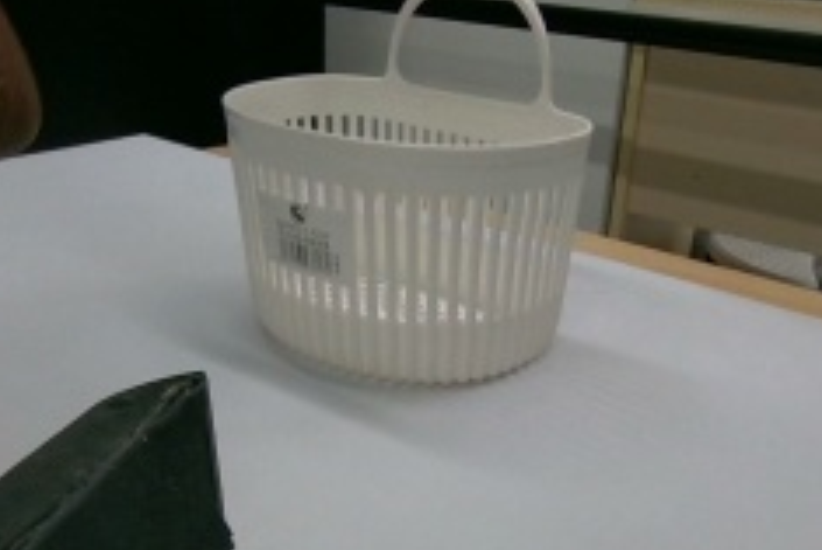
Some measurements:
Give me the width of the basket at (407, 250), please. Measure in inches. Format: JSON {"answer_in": 5.6}
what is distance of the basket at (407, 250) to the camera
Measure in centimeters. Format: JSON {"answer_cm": 28.2}
